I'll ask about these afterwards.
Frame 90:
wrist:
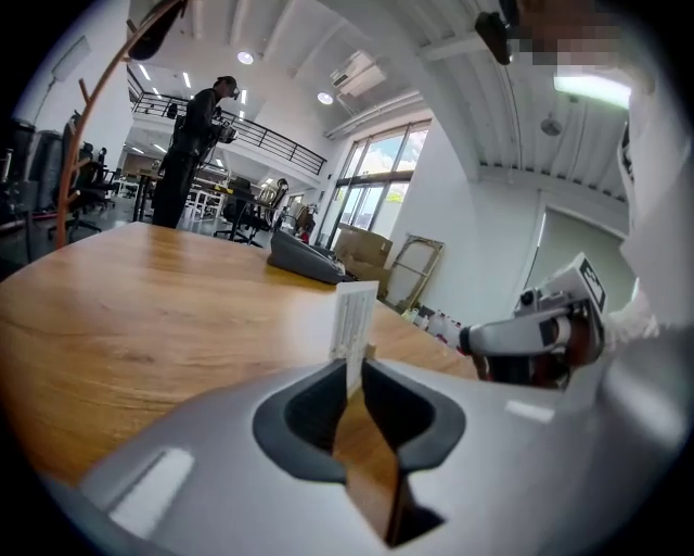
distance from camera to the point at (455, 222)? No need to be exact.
2.2 m
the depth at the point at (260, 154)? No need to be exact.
4.2 m
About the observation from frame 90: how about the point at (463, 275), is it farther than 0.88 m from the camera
yes
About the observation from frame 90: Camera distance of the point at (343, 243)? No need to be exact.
2.8 m
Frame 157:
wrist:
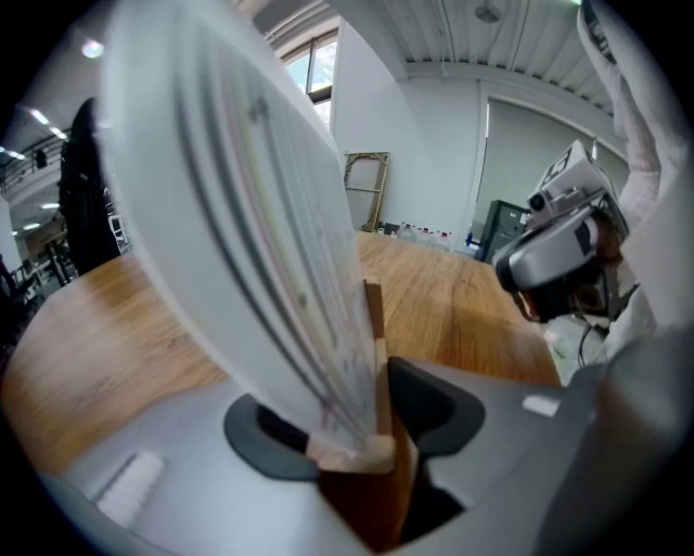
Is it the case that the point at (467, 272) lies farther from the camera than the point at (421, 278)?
yes
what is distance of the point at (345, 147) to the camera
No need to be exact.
2.2 m
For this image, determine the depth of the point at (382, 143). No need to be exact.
1.9 m
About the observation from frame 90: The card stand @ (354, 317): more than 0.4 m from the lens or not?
no
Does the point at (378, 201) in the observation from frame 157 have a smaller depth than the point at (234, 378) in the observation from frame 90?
no
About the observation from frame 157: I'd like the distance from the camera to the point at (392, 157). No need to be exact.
2.0 m
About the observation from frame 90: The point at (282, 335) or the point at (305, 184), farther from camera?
the point at (305, 184)
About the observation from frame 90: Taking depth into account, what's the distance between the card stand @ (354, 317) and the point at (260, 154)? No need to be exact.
6.5 m
